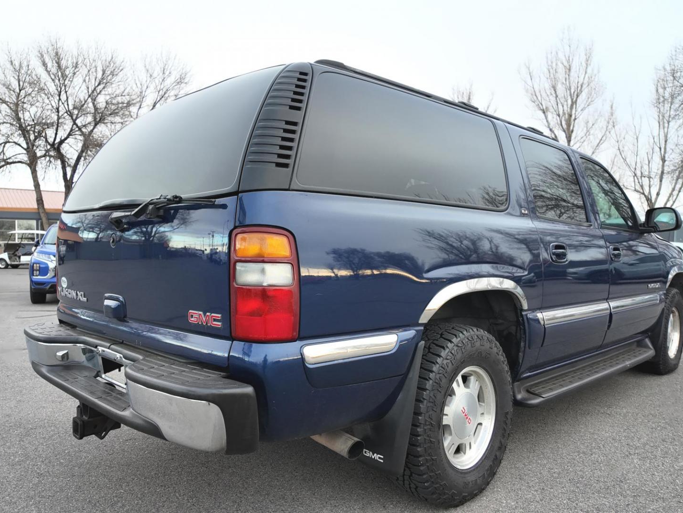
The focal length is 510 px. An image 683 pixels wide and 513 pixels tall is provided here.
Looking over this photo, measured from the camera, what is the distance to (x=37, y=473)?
8.53 feet

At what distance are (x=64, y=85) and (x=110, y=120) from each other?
9.62 ft

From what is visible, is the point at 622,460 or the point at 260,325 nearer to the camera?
the point at 260,325

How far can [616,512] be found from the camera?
7.65 ft

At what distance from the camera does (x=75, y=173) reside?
1133 inches

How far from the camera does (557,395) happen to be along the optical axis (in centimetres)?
288

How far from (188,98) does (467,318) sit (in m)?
1.89

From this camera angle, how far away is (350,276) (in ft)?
6.33

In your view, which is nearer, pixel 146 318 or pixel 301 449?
pixel 146 318

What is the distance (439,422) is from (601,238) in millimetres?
2073

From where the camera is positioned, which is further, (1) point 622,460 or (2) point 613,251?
(2) point 613,251

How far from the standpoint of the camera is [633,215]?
415cm

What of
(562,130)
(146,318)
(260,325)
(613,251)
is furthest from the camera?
(562,130)

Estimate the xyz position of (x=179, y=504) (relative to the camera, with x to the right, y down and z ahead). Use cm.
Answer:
(-74, 113, 232)

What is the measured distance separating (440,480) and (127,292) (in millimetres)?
1592

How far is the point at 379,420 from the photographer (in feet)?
6.93

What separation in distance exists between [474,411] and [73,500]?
192 centimetres

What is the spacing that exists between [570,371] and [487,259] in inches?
54.0

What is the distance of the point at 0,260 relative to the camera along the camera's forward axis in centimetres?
2554

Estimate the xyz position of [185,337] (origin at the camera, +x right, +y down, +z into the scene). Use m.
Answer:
(-0.61, 0.31, 1.98)

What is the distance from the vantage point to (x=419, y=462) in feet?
7.04

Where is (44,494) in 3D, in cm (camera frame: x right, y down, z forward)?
(-140, 112, 240)

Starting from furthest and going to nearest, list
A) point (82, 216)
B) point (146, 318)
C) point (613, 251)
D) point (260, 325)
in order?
point (613, 251) → point (82, 216) → point (146, 318) → point (260, 325)
